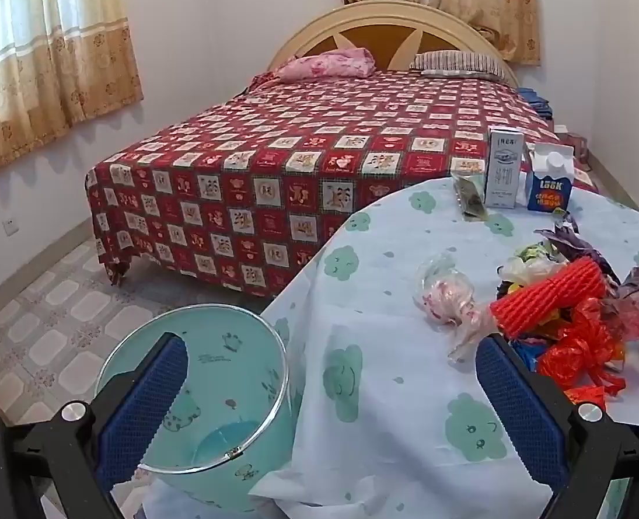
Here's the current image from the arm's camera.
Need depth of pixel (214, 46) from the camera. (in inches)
about 106.7 inches
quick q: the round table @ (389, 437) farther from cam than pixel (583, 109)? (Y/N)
N
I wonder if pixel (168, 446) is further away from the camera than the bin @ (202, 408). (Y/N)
N
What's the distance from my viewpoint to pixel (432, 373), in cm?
about 29.3 centimeters
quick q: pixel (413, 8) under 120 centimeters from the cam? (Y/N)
N
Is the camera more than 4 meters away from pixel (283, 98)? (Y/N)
N
